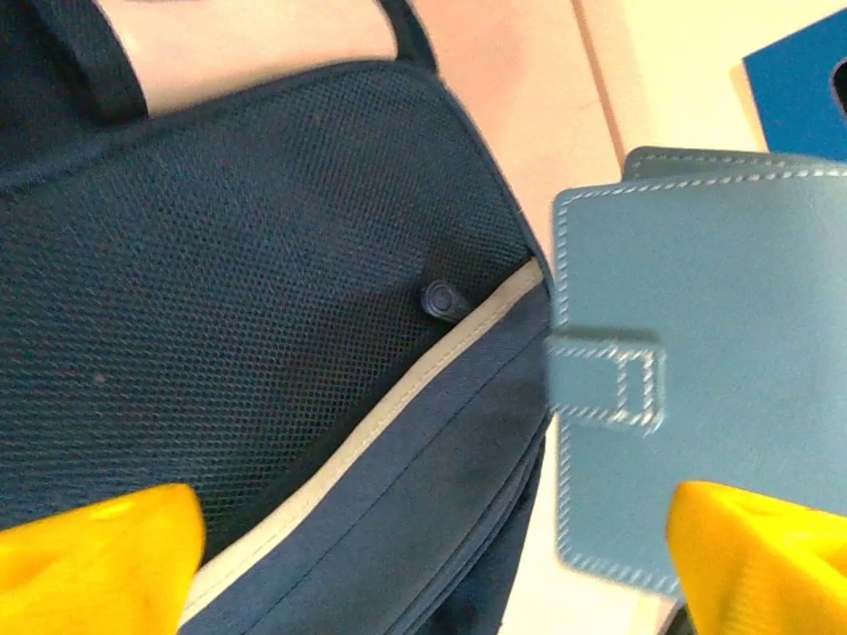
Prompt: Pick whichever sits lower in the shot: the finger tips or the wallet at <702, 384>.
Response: The finger tips.

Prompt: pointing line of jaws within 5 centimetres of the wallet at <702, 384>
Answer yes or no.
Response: No.

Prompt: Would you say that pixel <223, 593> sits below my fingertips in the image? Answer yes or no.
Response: Yes.

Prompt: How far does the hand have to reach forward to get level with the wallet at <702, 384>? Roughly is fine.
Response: 4 centimetres.

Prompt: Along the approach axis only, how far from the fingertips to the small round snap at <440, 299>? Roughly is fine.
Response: Approx. 10 centimetres.

